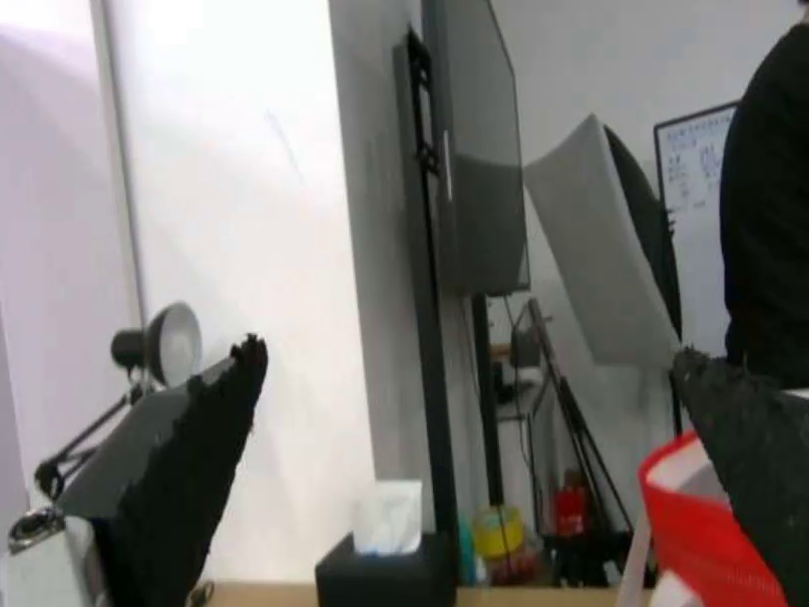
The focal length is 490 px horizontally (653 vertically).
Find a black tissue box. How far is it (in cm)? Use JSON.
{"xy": [395, 599], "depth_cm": 73.1}
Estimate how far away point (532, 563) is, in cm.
108.7
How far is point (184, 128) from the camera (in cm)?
96.0
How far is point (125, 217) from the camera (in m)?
1.01
